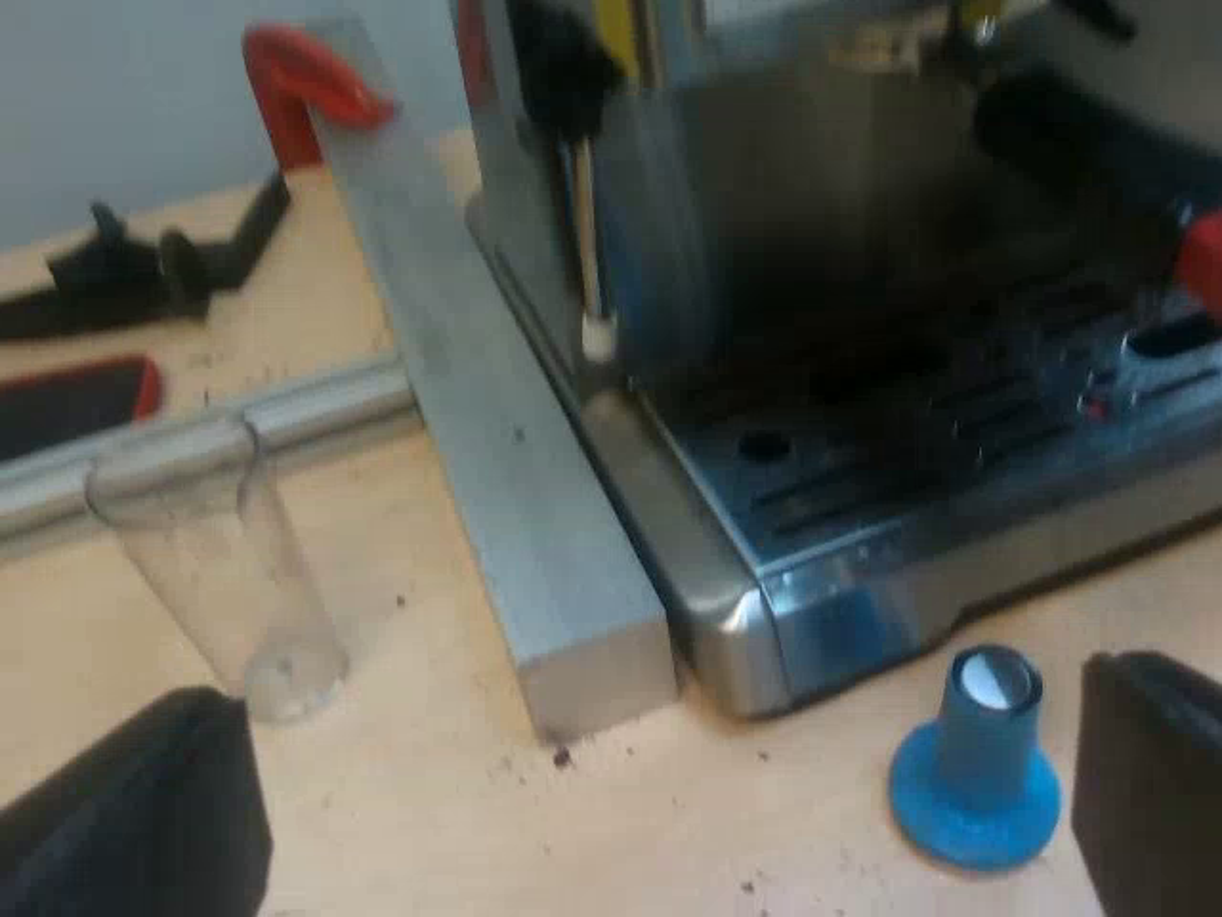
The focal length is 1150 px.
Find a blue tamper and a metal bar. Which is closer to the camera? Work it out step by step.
Blue tamper: pixel (980, 765), depth ≈ 33.0 cm
Metal bar: pixel (487, 421), depth ≈ 44.8 cm
Compare the depths: 33.0 < 44.8
Closer to the camera: blue tamper
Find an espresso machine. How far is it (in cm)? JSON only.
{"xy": [841, 287], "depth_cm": 46.5}
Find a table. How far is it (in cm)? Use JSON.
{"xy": [440, 822], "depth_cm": 38.2}
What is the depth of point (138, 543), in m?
0.36
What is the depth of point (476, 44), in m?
0.41
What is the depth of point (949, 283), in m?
0.47
